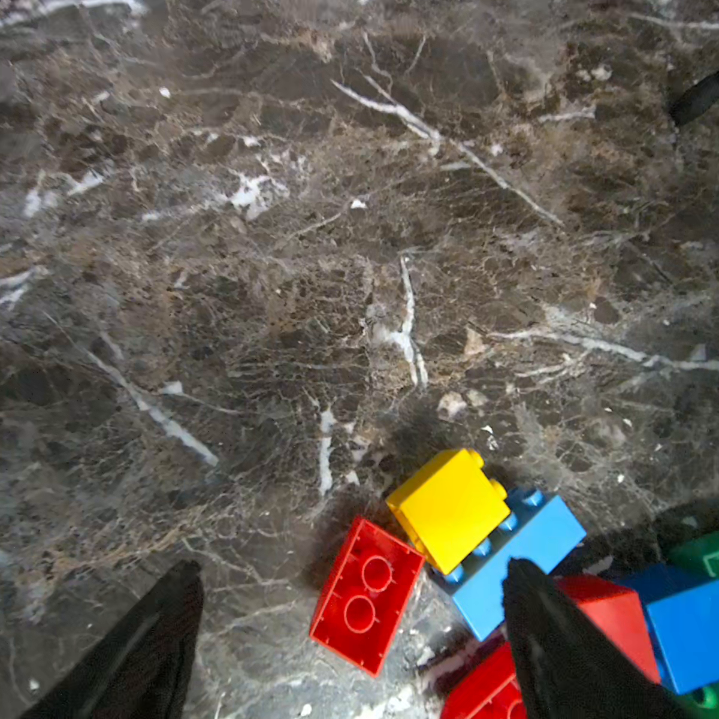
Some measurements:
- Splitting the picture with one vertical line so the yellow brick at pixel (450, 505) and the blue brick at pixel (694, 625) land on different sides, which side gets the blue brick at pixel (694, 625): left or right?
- right
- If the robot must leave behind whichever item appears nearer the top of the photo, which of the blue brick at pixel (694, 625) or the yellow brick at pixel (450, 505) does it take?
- the blue brick
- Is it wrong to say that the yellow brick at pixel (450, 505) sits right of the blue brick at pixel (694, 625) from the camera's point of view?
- yes
